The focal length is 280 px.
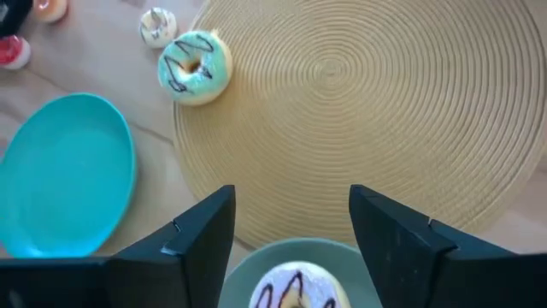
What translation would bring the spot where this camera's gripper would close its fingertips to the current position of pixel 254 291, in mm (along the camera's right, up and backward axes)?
(-25, -95, -120)

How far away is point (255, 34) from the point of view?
1.016 ft

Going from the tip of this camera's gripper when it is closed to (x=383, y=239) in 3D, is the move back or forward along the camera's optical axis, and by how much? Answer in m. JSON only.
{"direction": "back", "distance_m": 0.028}

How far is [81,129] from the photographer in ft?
1.128

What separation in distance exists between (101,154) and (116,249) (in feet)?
0.367

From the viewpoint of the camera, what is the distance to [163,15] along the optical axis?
0.336 m

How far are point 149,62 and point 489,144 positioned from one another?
1.199 ft

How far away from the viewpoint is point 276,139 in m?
0.278

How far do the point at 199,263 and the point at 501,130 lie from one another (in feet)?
0.876

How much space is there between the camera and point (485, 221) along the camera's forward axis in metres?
0.219

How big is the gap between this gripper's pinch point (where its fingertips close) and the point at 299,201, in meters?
0.154

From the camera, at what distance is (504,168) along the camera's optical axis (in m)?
0.223

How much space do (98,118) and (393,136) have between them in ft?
1.085

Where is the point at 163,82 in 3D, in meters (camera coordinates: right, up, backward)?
(-0.116, 0.076, -0.297)

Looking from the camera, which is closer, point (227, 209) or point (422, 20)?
point (227, 209)

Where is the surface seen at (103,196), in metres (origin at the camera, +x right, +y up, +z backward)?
(-0.192, -0.048, -0.315)

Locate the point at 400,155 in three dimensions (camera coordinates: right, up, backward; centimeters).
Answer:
(11.3, -0.1, -24.5)

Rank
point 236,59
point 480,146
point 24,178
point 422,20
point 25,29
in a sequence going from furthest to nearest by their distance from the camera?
point 25,29 → point 24,178 → point 236,59 → point 422,20 → point 480,146

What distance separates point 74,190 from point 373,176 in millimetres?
335

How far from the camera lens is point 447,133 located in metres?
0.239

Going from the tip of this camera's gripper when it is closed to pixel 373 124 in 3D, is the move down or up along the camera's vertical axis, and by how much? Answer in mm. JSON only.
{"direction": "up", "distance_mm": 46}

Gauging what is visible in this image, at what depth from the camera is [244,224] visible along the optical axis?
0.270 m

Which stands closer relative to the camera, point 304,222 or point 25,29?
point 304,222

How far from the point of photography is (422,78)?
9.97 inches

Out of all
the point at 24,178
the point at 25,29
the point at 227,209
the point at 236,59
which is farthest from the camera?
the point at 25,29

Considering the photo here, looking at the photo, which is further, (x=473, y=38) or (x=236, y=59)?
(x=236, y=59)

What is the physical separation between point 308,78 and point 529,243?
226 mm
